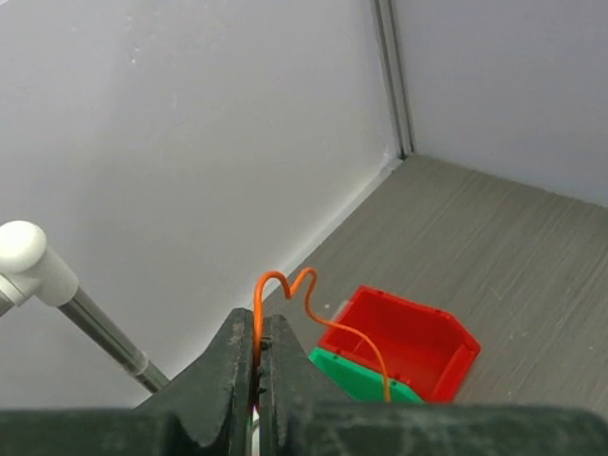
Between the spot at [94, 134] and the spot at [507, 301], the nearer to the camera turns out to be the spot at [94, 134].
Between the spot at [182, 262] and the spot at [254, 264], the nearer to the camera turns out to be the spot at [182, 262].
The segment joining the spot at [182, 262] and the spot at [94, 134] has a length of 246 mm.
In camera coordinates, the spot at [486, 0] has a depth of 852 mm.
